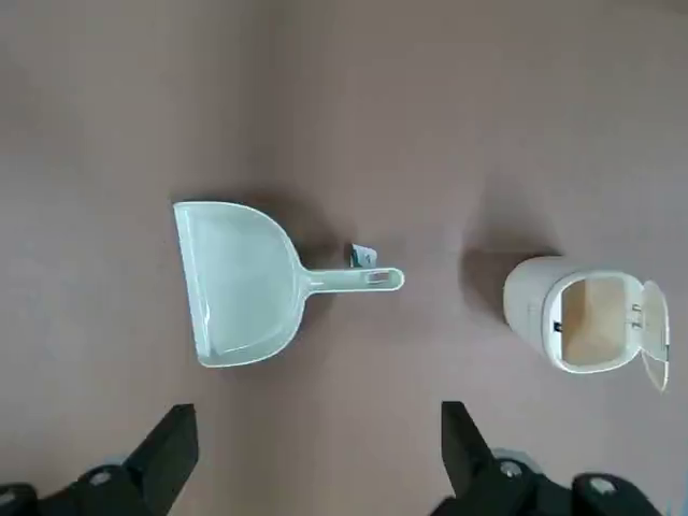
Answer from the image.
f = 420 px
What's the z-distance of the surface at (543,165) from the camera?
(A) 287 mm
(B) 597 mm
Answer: B
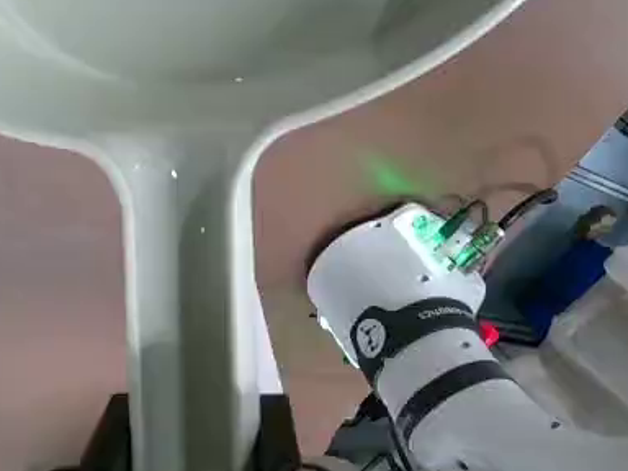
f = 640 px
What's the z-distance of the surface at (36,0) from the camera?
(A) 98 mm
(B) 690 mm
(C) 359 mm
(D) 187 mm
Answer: D
